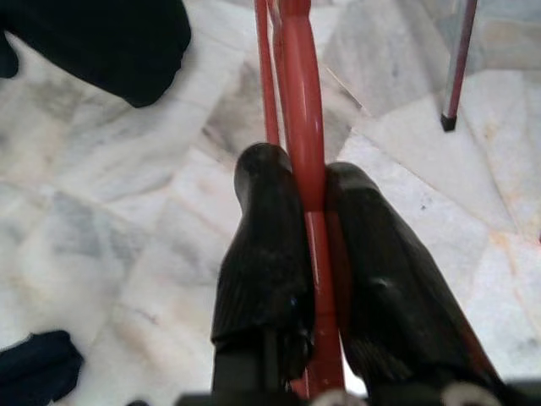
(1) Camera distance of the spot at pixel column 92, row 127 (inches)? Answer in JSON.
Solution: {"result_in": 32.1}
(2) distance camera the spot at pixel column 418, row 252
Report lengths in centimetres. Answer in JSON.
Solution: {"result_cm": 6.6}
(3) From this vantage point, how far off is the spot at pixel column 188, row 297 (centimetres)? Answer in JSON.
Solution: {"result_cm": 66.2}
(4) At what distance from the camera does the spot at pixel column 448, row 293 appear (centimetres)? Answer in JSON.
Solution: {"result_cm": 7.1}
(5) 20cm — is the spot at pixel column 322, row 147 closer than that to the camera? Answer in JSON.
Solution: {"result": true}
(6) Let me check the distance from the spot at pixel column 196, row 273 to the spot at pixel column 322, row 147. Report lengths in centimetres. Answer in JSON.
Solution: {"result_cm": 62.9}
